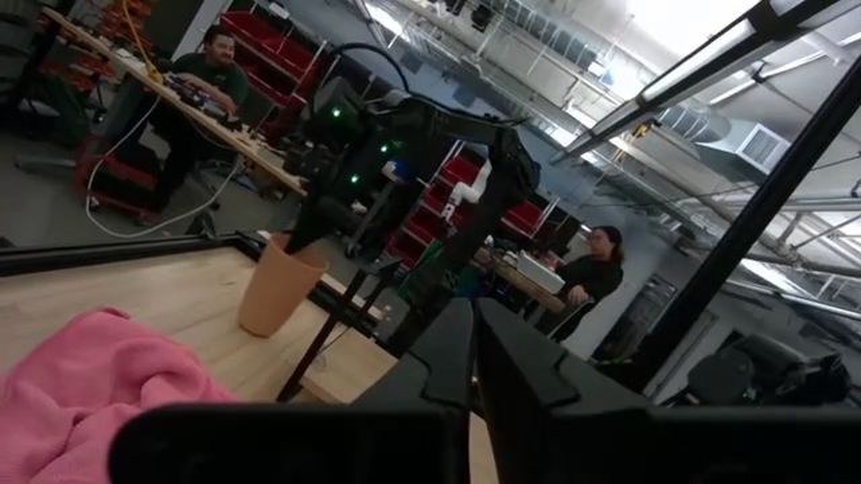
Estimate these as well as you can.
Operator: For a straight-on approach to the pink cloth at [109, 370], what lateral and vertical repositioning does the gripper need first?
Robot: 276 mm left, then 160 mm down
Operator: Need depth of the pink cloth from the camera.
Robot: 353 mm
